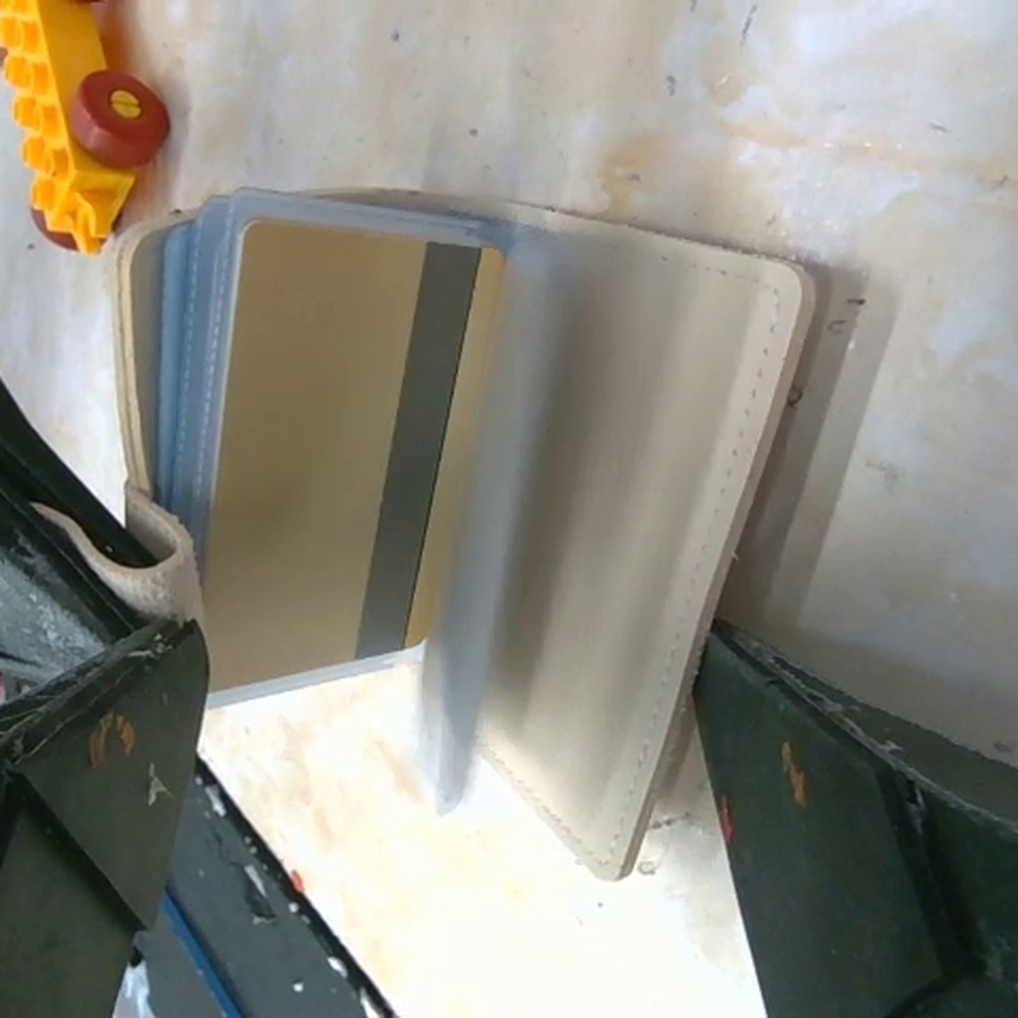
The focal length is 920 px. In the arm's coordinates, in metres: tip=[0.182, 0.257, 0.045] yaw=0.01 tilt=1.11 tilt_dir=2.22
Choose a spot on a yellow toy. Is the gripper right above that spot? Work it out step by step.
Yellow toy: at (92, 117)
Going straight down, the gripper lands at: (556, 622)
Gap right in the picture ≈ -0.171 m
Gap up in the picture ≈ 0.130 m
Picture right, in the arm's axes = (cos(yaw), sin(yaw)) = (cos(0.01), sin(0.01)) = (1.000, 0.010)
Picture up, in the arm's axes = (-sin(yaw), cos(yaw)) = (-0.010, 1.000)
Move = gap right · picture right + gap up · picture up = -0.171 · (1.000, 0.010) + 0.130 · (-0.010, 1.000) = (-0.172, 0.128) m
New position = tip + move = (0.182, 0.257) + (-0.172, 0.128) = (0.010, 0.385) m
Distance to move = √((-0.172)² + 0.128²) = 0.214 m
Lined up (within 0.02 m)? 0.214 ≥ 0.02, so no
